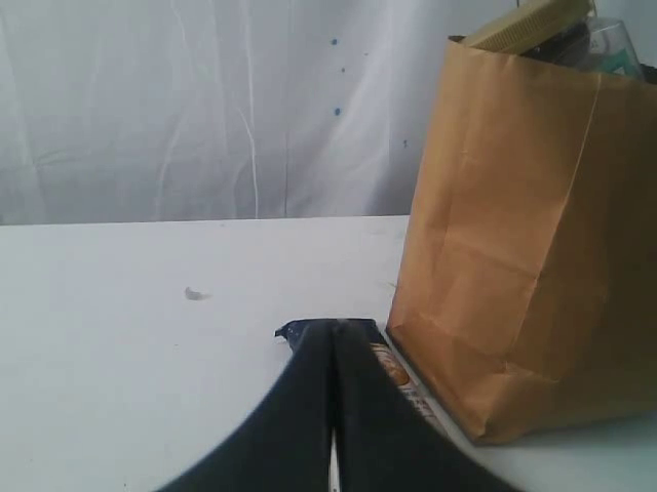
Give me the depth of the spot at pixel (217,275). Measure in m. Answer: About 0.591 m.
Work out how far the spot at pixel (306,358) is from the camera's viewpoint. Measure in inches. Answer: About 3.8 in from the camera.
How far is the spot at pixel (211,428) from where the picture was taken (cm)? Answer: It's 37.1 cm away.
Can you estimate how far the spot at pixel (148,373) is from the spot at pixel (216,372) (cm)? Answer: Roughly 5.5 cm in a straight line.
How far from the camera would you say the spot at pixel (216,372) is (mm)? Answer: Somewhere near 430 mm.
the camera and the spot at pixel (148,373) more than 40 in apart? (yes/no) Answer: No
